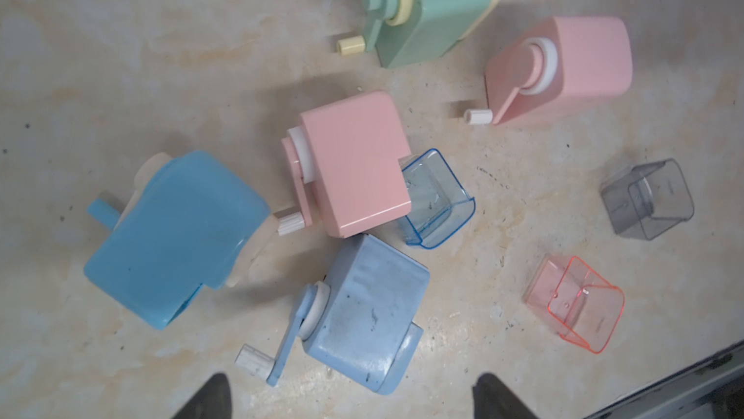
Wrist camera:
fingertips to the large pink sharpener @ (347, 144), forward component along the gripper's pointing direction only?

4.8 inches.

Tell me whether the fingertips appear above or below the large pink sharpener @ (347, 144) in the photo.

Below.

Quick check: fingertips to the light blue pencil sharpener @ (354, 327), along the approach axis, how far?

2.8 inches.

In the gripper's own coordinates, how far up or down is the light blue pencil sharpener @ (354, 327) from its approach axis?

Down 2.2 inches.

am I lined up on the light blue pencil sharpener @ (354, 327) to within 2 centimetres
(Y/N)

N.

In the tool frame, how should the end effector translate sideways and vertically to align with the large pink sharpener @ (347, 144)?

Right 0.1 inches, up 1.1 inches.

